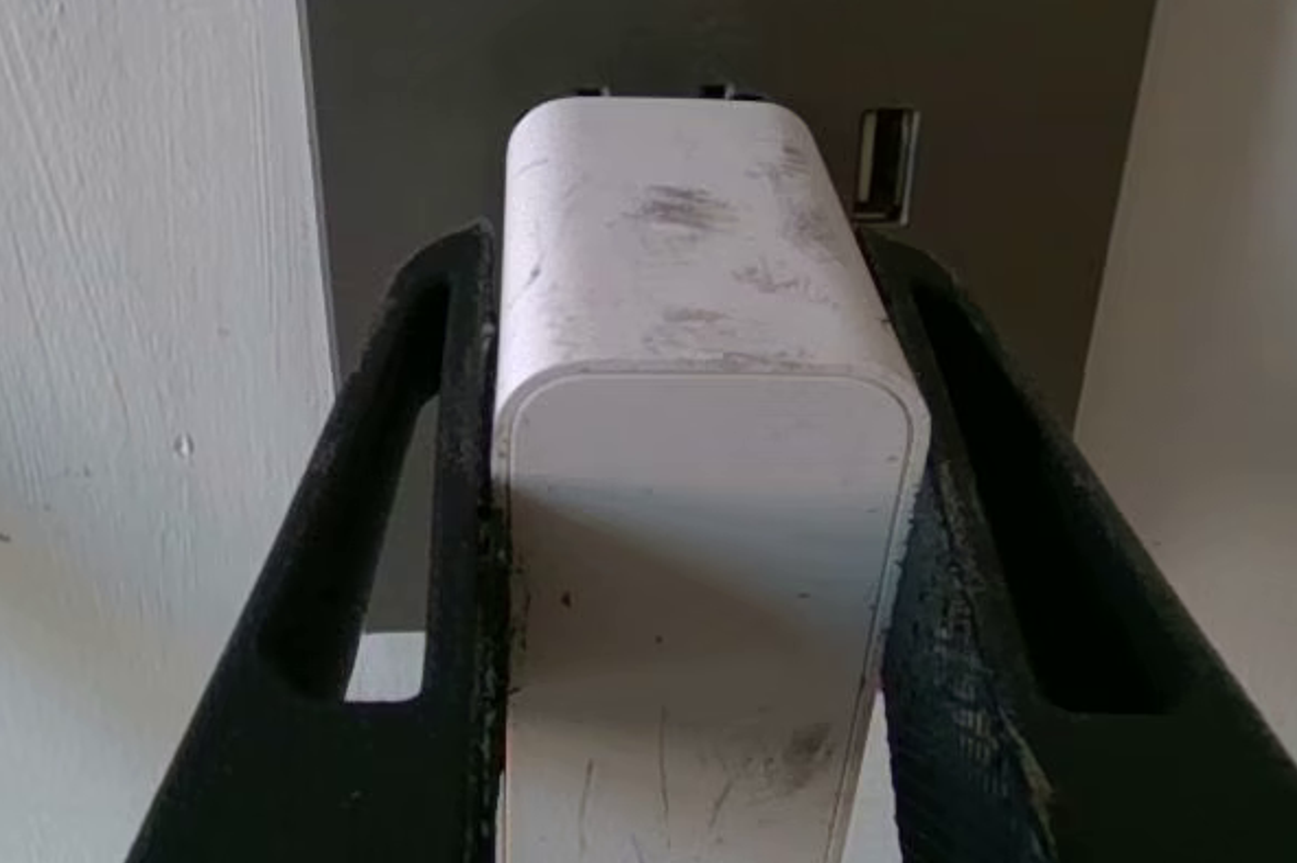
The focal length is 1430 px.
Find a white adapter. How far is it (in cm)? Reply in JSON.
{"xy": [708, 436], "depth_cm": 9.6}
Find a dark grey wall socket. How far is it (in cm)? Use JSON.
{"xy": [932, 16], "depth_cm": 15.3}
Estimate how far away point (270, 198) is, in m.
0.168
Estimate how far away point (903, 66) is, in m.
0.155
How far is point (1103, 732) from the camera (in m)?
0.077
